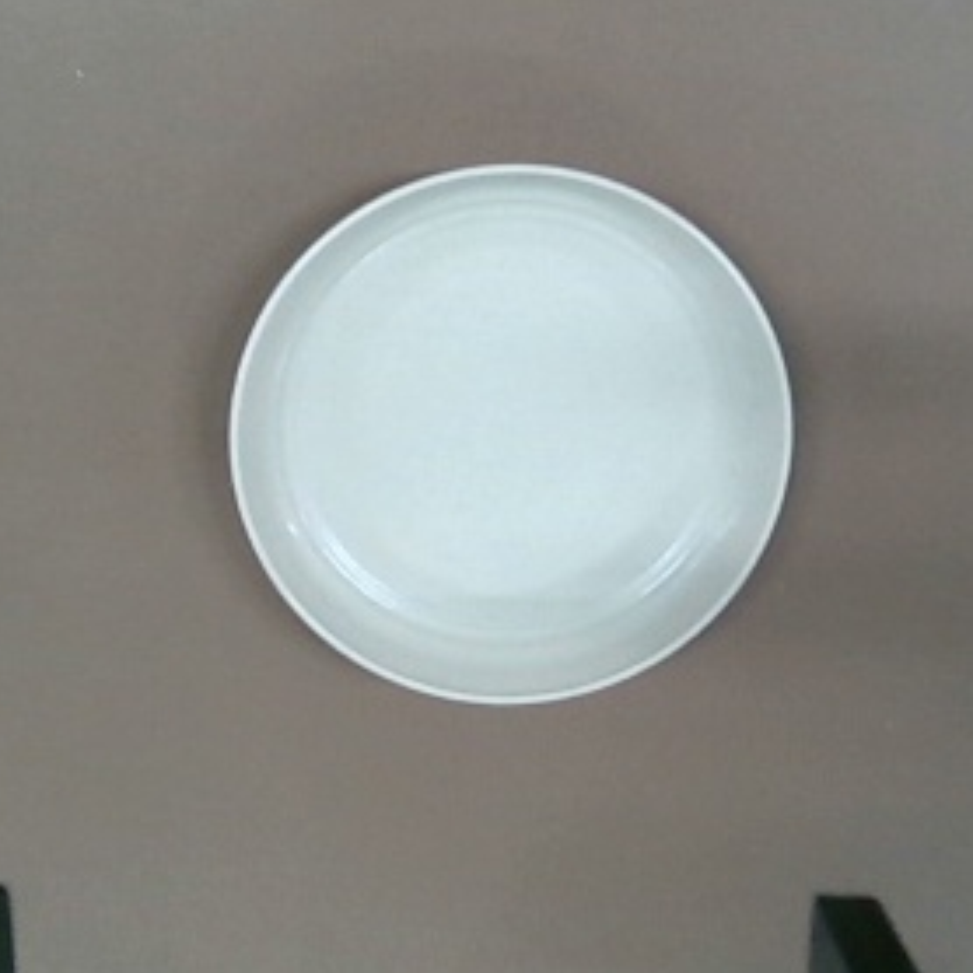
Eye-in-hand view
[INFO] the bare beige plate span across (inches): 8
